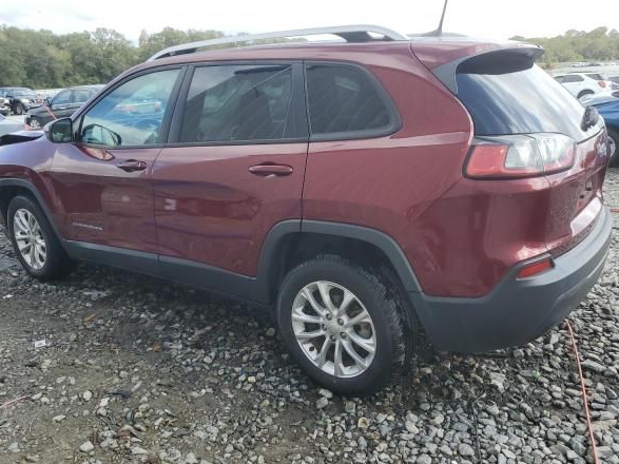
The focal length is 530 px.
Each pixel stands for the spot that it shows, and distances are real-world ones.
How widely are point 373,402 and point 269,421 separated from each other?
0.53 metres

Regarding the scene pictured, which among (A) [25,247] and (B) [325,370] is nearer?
(B) [325,370]

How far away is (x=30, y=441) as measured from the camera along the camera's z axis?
2443mm

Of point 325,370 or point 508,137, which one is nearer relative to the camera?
point 508,137

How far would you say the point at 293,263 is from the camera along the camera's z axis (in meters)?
2.81

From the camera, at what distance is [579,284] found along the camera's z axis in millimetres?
2295

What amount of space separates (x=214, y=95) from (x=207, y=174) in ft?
1.59

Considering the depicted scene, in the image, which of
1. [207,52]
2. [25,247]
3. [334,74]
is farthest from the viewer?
[25,247]

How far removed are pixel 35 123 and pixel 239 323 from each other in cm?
1673

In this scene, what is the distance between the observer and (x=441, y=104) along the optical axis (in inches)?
86.9

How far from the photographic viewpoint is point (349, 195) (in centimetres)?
237

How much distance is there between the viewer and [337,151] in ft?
7.94

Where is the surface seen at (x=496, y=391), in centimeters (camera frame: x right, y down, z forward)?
(95, 82, 270)

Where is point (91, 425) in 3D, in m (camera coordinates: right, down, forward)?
(-1.06, 0.94, 2.55)

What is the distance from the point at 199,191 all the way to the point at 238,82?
638 millimetres

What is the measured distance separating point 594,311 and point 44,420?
3.29 metres

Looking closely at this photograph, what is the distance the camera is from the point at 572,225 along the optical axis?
7.64ft

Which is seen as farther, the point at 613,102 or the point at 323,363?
the point at 613,102

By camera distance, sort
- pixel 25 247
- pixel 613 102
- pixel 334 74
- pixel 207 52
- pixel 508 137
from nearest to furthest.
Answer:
pixel 508 137, pixel 334 74, pixel 207 52, pixel 25 247, pixel 613 102

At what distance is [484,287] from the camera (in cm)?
215

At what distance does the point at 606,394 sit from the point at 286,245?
1.77 meters

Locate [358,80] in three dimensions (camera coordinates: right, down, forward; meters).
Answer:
(0.23, -0.70, 2.46)

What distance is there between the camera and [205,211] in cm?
295
